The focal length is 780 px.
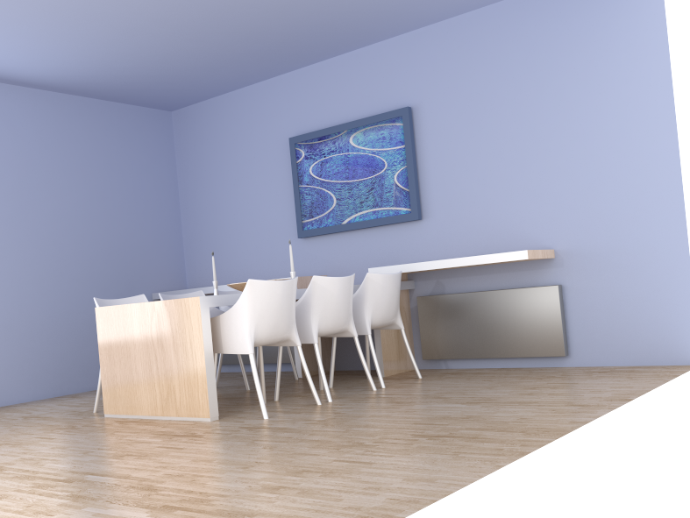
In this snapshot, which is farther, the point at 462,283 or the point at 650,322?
the point at 462,283

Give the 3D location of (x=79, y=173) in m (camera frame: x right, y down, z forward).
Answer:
(-2.42, -0.78, 7.02)

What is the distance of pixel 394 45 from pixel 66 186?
313 centimetres

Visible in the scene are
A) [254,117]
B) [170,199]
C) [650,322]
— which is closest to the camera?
[650,322]

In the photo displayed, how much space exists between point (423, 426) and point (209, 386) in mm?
1367

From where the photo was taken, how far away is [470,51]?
5976 mm

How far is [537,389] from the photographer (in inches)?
180

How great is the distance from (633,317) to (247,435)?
2.87 meters

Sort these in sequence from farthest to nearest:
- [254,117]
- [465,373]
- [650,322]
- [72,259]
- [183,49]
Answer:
[254,117], [72,259], [183,49], [465,373], [650,322]

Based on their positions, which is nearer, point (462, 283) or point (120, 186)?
point (462, 283)

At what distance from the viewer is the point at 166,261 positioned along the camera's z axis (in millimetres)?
7729

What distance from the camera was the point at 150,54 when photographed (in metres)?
6.18

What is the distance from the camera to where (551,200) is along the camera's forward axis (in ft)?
18.4

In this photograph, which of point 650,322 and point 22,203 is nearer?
point 650,322

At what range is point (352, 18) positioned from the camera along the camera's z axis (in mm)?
5858

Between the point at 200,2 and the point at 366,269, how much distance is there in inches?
99.6

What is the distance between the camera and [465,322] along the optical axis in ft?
19.5

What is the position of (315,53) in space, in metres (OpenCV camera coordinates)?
(-0.25, -1.72, 6.60)

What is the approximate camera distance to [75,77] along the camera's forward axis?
6.56m

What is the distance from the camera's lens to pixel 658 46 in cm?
517

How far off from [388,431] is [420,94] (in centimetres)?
340

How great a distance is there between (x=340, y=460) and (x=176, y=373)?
5.89 feet

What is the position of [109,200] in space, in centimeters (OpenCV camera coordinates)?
(-222, -55, 725)
